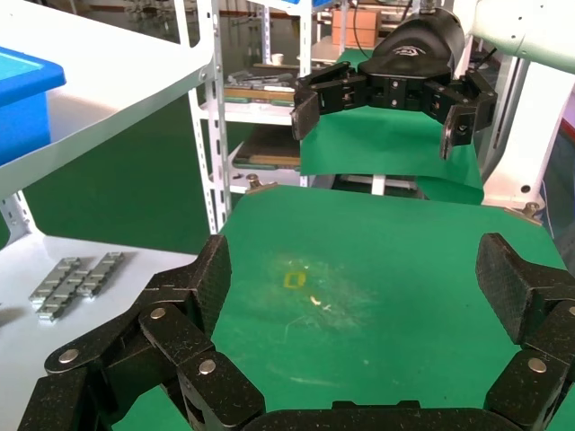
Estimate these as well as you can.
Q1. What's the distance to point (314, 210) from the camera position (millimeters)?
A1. 771 millimeters.

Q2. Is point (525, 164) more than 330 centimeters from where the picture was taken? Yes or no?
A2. No.

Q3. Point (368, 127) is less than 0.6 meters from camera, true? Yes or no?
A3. No.

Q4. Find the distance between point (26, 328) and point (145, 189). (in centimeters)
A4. 194.7 centimeters.

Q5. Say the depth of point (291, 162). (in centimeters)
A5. 181.4 centimeters.

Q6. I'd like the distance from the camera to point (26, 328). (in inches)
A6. 26.8 inches.

